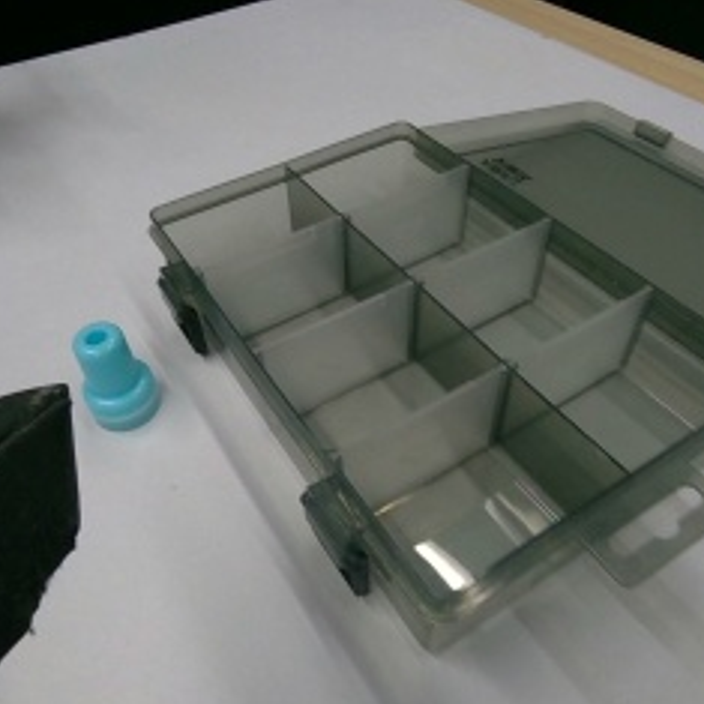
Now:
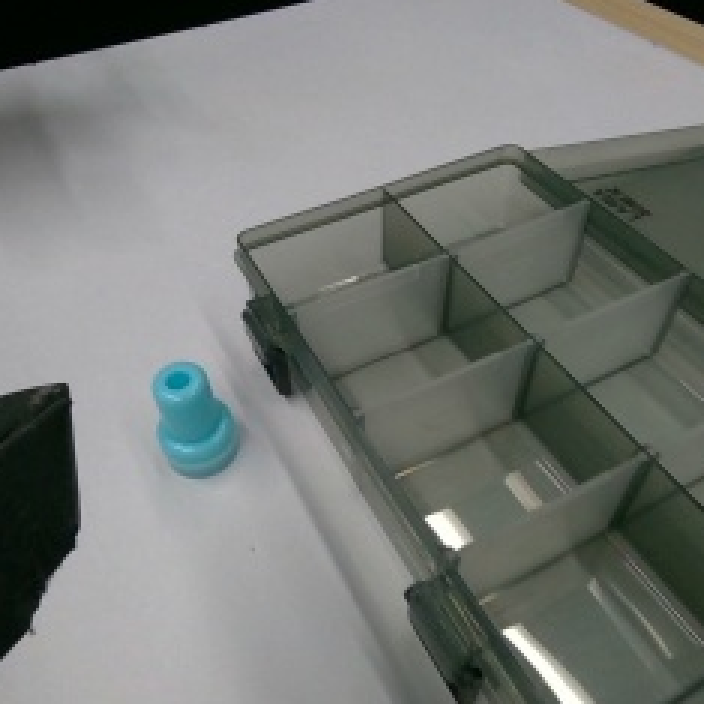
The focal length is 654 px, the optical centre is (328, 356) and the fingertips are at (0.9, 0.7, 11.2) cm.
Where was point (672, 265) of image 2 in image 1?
[538, 214]
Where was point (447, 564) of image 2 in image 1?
[333, 466]
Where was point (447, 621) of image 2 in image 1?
[333, 513]
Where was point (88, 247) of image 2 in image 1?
[16, 238]
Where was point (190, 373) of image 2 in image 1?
[107, 330]
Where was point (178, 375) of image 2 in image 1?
[95, 333]
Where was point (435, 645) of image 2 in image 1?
[327, 537]
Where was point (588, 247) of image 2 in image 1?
[473, 208]
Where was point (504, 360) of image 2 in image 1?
[388, 300]
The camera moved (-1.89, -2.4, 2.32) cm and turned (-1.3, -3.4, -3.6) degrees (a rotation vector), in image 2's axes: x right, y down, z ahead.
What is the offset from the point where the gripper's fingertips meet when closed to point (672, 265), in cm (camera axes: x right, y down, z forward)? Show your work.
Match in image 1: (538, 214)
Lens distortion: small
Corrected for the turn = (538, 214) rotated by (1.3, 3.4, 3.6) degrees = (592, 210)
Parallax in x = 592 - 672 = -80 px
Pixels from centre = 592 - 328 = 264 px
Depth = (focal length * move right - pixels from centre * move ahead) / parallax = (654 * (-1.89) - 264 * 2.32) / (-80) = (-1236.06 - 612.48) / (-80) = -1848.54 / (-80) = 23.1 cm
Right of the camera = (x - centre x) * depth / focal length = (672 - 328) * 23.1 / 654 = 12.2 cm
Down from the camera = (y - centre y) * depth / focal length = (265 - 356) * 23.1 / 654 = -3.2 cm
From the fingertips = (right, down, depth) - fingertips = (12.2, -3.2, 23.1) - (0.9, 0.7, 11.2) = (11.3, -3.9, 11.9) cm
Between the fingers? no
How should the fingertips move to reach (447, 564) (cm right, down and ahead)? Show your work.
Match in image 1: (333, 466)
Lens distortion: small
Corrected for the turn = (333, 466) rotated by (1.3, 3.4, 3.6) degrees = (365, 452)
Parallax in y = 452 - 564 = -112 px
Pixels from centre = 452 - 356 = 96 px
Depth = (focal length * move down - pixels from centre * move ahead) / parallax = (654 * (-2.4) - 96 * 2.32) / (-112) = (-1569.6 - 222.72) / (-112) = -1792.32 / (-112) = 16.0 cm
Right of the camera = (x - centre x) * depth / focal length = (447 - 328) * 16.0 / 654 = 2.9 cm
Down from the camera = (y - centre y) * depth / focal length = (564 - 356) * 16.0 / 654 = 5.1 cm
From the fingertips = (right, down, depth) - fingertips = (2.9, 5.1, 16.0) - (0.9, 0.7, 11.2) = (2.0, 4.4, 4.8) cm
Between the fingers? no
